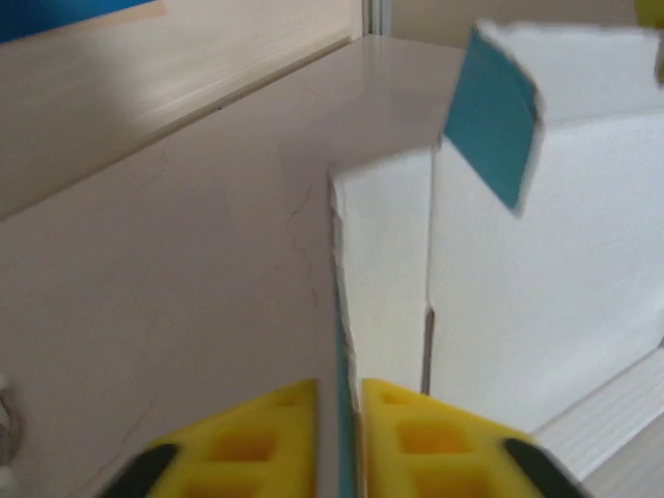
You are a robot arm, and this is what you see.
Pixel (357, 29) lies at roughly 0.764m from the camera.
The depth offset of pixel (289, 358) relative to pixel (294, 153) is -0.182m.
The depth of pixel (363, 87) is 0.551m.
